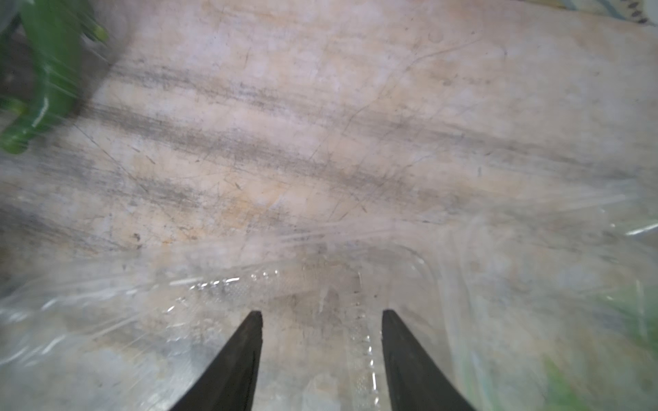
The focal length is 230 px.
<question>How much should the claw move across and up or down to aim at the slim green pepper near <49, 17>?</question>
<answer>Left: 136 millimeters / up: 111 millimeters.</answer>
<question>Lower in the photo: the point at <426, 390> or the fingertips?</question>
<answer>The point at <426, 390>.</answer>
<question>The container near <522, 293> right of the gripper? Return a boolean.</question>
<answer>True</answer>
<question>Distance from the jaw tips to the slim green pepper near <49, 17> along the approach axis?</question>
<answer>74 millimeters.</answer>
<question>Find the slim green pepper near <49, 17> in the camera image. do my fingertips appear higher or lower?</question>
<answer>Lower.</answer>
